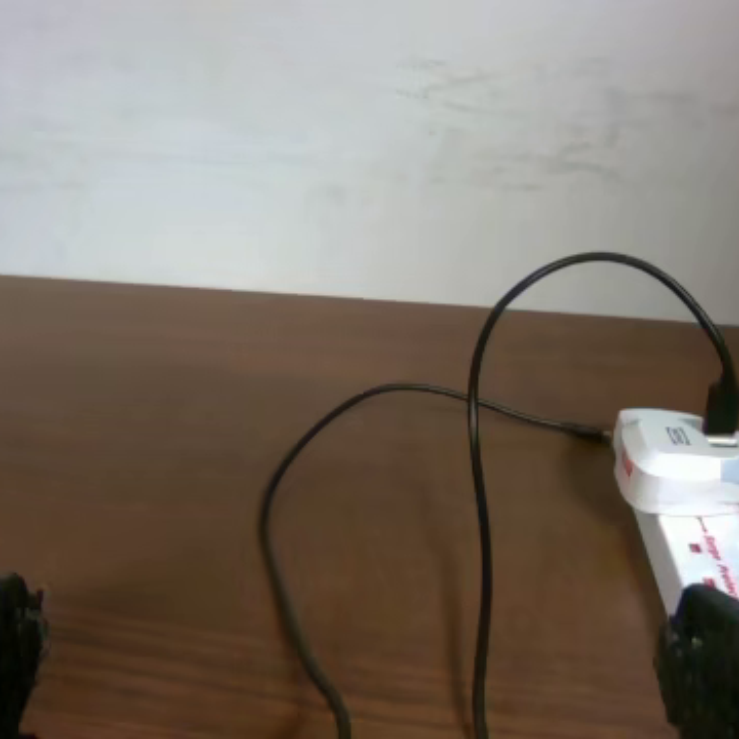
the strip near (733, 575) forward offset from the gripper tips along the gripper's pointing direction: 164 mm
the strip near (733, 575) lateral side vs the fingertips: Right
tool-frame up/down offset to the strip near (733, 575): Down 140 mm
